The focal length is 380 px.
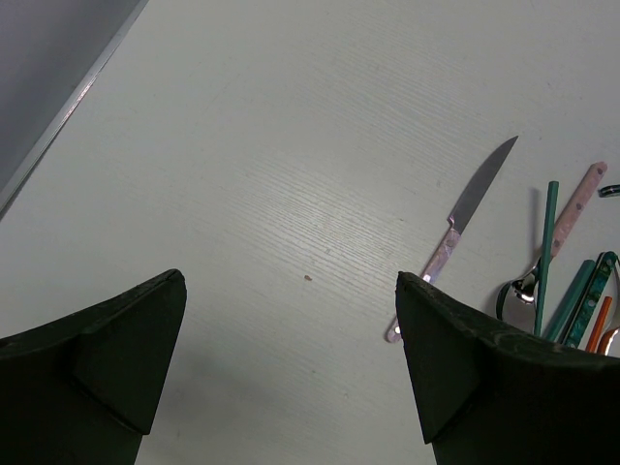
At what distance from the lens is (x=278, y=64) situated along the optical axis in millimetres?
358

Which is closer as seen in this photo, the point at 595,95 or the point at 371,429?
the point at 371,429

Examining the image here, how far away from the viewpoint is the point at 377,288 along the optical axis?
13.35 inches

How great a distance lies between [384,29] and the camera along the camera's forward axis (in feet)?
1.226

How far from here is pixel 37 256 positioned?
1.033 feet

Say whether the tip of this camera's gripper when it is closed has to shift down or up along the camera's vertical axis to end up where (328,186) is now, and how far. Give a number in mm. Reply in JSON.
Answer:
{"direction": "up", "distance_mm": 62}

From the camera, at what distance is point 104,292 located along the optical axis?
1.037 feet

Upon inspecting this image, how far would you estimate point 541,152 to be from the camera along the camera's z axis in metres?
0.373

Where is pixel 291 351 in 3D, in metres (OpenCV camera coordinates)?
(-0.010, 0.098, 0.325)

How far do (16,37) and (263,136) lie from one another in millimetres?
221

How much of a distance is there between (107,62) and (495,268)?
0.405 m

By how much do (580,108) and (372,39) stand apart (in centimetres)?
22.5

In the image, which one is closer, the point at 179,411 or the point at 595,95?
the point at 179,411

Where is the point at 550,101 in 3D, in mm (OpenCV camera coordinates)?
(252, -137, 382)

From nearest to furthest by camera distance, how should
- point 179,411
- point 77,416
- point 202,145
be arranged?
point 77,416
point 179,411
point 202,145

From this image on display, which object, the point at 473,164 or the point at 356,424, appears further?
the point at 473,164

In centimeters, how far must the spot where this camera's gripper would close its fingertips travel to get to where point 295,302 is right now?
18.6

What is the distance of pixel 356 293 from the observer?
1.105 ft

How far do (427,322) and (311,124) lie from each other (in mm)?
277

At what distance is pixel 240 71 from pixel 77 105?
150mm

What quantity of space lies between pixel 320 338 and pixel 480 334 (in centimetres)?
25.5

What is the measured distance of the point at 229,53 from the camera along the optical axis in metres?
0.355

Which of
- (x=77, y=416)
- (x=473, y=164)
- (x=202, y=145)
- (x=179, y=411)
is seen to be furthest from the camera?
(x=473, y=164)

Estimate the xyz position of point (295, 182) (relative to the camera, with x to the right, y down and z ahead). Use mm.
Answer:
(-6, -48, 345)

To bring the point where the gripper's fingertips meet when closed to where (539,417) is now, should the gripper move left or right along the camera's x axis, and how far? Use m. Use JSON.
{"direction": "right", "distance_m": 0.043}

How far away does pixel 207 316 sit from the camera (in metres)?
0.322

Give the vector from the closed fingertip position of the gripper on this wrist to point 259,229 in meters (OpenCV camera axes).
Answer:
(-0.033, -0.023, 0.186)
